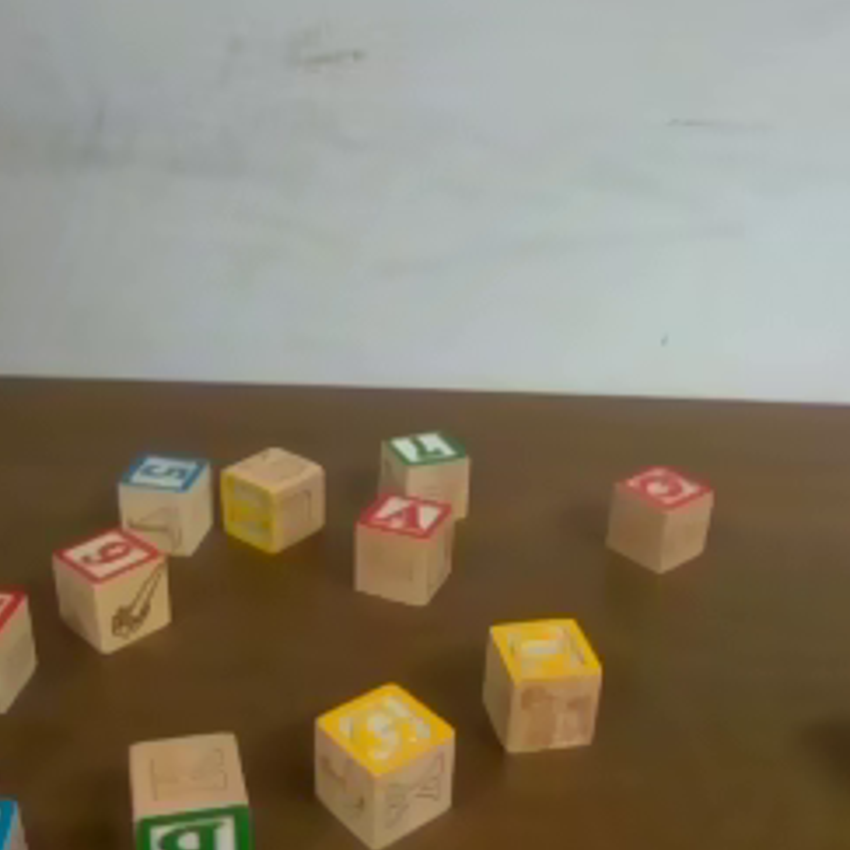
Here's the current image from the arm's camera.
For my lab report, what is the width of the plain wooden block located at <110, 571>?
roughly 4.0 cm
What is the depth value of the plain wooden block located at <110, 571>?
40.2 cm.
